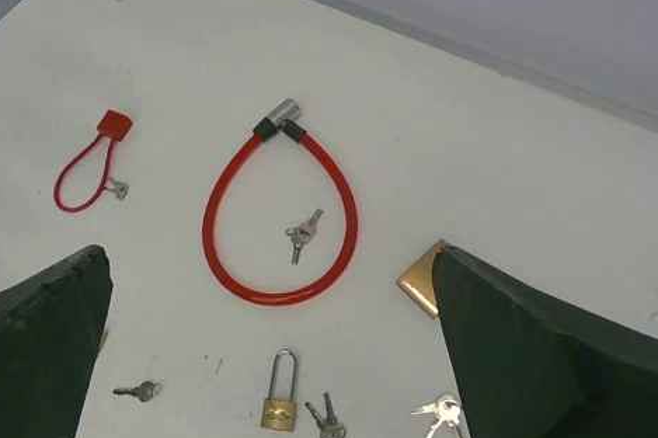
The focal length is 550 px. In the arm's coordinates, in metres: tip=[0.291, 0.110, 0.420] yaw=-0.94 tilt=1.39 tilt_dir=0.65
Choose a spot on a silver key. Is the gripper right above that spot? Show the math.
Silver key: pixel (334, 431)
Going straight down, the gripper lands at: (335, 424)
Gap right in the image ≈ -0.002 m
Gap up in the image ≈ -0.006 m
Image right, in the arm's axes = (cos(yaw), sin(yaw)) = (cos(-0.94), sin(-0.94)) = (0.590, -0.808)
Image up, in the arm's axes = (-sin(yaw), cos(yaw)) = (0.808, 0.590)
Move = gap right × image right + gap up × image up = -0.002 × (0.590, -0.808) + (-0.006) × (0.808, 0.590) = (-0.006, -0.002) m
Target = tip + move = (0.291, 0.110) + (-0.006, -0.002) = (0.285, 0.108) m
Length of the move = √((-0.006)² + (-0.002)²) = 0.006 m
Lined up (within 0.02 m)? 0.006 < 0.02, so yes
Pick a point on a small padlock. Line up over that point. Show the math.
Small padlock: pixel (278, 417)
Going straight down, the gripper lands at: (335, 424)
Gap right in the image ≈ -0.052 m
Gap up in the image ≈ 0.006 m
Image right, in the arm's axes = (cos(yaw), sin(yaw)) = (cos(-0.94), sin(-0.94)) = (0.590, -0.808)
Image up, in the arm's axes = (-sin(yaw), cos(yaw)) = (0.808, 0.590)
Move = gap right × image right + gap up × image up = -0.052 × (0.590, -0.808) + 0.006 × (0.808, 0.590) = (-0.026, 0.046) m
Target = tip + move = (0.291, 0.110) + (-0.026, 0.046) = (0.265, 0.156) m
Length of the move = √((-0.026)² + 0.046²) = 0.053 m
Lined up before the move (within 0.02 m)? 0.053 ≥ 0.02, so no
